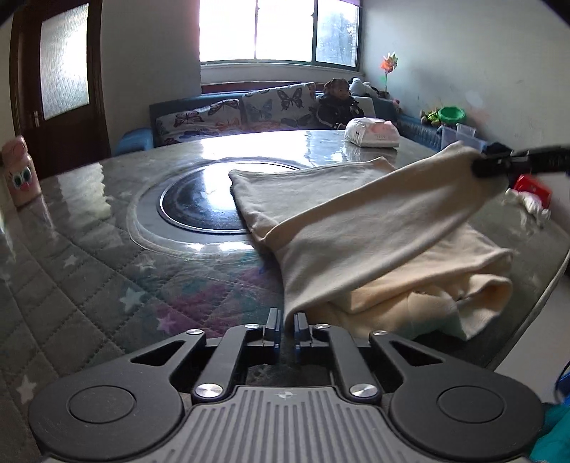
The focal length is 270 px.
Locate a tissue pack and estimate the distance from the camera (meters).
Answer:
[372,134], 0.580 meters

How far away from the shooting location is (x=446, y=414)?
0.151 feet

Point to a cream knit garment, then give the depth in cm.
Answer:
(356,228), 19.7 cm

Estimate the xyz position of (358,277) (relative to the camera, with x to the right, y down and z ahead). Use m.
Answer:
(0.046, 0.017, 0.164)

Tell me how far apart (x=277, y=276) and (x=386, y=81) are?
3.177 meters

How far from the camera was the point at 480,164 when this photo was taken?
0.185 m

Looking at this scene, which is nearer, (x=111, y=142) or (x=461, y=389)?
(x=461, y=389)

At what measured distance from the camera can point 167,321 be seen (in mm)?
187

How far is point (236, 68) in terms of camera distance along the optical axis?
86.11 inches

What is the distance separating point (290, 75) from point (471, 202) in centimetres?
293.5

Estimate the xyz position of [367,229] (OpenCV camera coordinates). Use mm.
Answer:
(61, -16, 193)

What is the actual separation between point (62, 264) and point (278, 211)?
278 mm

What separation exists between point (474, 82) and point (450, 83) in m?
0.277

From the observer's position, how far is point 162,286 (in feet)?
0.713

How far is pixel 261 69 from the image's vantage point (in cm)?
229.5

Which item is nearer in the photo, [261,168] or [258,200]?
[258,200]

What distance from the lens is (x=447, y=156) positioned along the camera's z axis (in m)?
0.204

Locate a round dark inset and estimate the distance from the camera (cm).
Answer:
(203,203), 34.6 cm

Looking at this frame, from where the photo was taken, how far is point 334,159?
506mm

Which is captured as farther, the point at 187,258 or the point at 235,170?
the point at 235,170
